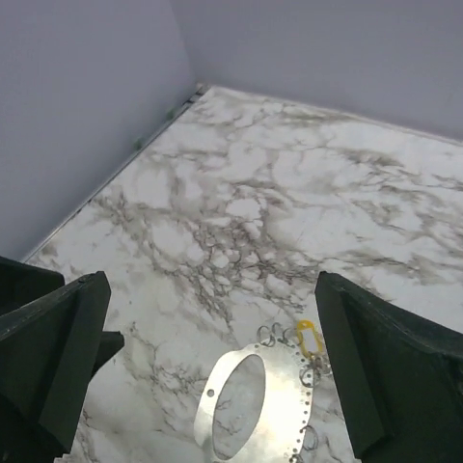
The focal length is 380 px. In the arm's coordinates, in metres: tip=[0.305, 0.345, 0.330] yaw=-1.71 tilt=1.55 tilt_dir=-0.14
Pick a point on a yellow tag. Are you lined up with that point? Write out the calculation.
Yellow tag: pixel (316, 347)
Where the gripper would land if lowered vertically: (289, 441)
Offset right in the image ≈ 0.043 m
Offset up in the image ≈ 0.095 m
Image right, in the arm's axes = (cos(yaw), sin(yaw)) = (cos(-1.71), sin(-1.71)) = (-0.139, -0.990)
Image up, in the arm's axes = (-sin(yaw), cos(yaw)) = (0.990, -0.139)
Move = offset right × image right + offset up × image up = 0.043 × (-0.139, -0.990) + 0.095 × (0.990, -0.139) = (0.088, -0.056) m
Target = tip + move = (0.305, 0.345) + (0.088, -0.056) = (0.393, 0.289) m
Distance to move = √(0.088² + (-0.056)²) = 0.104 m
Lined up (within 0.02 m)? 0.104 ≥ 0.02, so no
